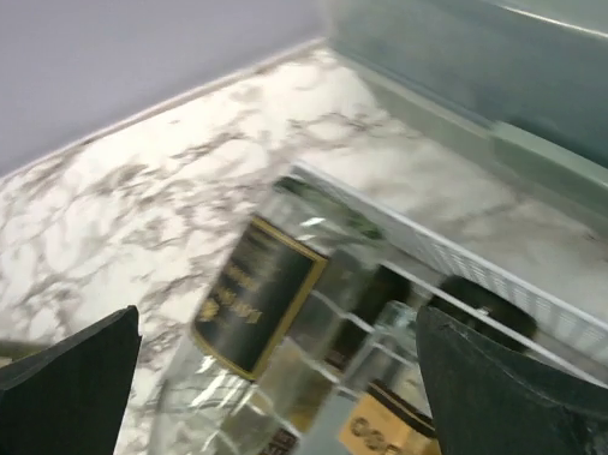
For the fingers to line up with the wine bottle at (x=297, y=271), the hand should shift 8 millimetres right.
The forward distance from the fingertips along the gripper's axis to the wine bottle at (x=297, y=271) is 74 millimetres.
